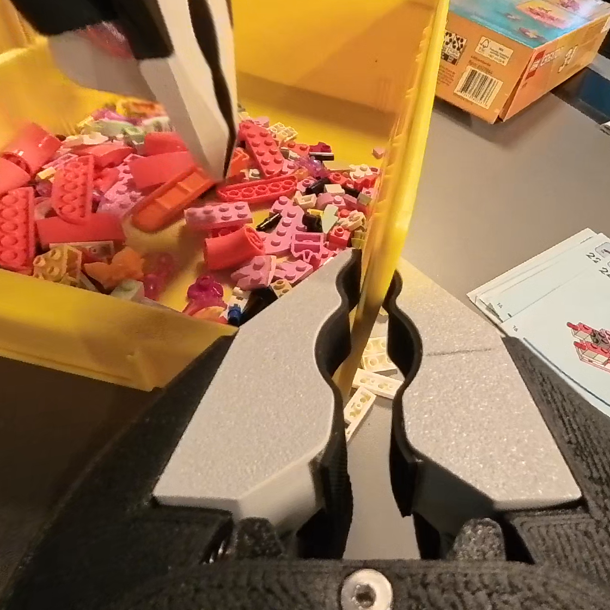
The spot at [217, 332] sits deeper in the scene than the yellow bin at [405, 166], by 0.8 inches.
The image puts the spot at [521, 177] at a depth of 11.9 inches.
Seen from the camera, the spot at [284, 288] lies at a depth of 8.0 inches.
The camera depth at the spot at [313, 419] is 3.1 inches.
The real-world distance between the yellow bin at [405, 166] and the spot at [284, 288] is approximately 3.9 inches.
